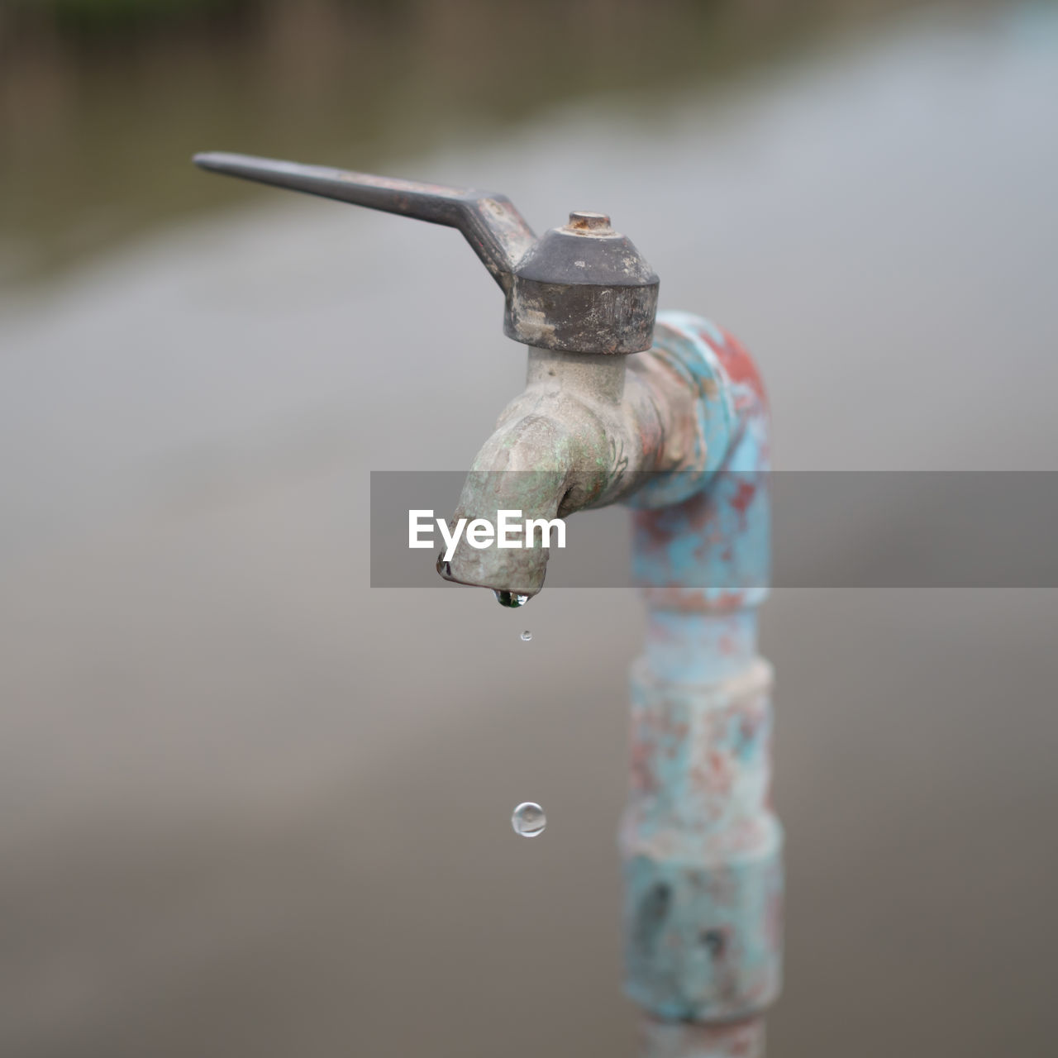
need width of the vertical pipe Best guess: 2.9 cm.
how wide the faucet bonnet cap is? It's about 2.7 cm across.
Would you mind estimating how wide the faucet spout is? 2.5 cm or so.
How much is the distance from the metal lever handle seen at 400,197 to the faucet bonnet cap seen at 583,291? Around 5.6 cm, point to point.
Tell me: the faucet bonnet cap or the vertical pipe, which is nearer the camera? The faucet bonnet cap, by the look of it.
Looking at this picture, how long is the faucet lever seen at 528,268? It's 8.7 cm long.
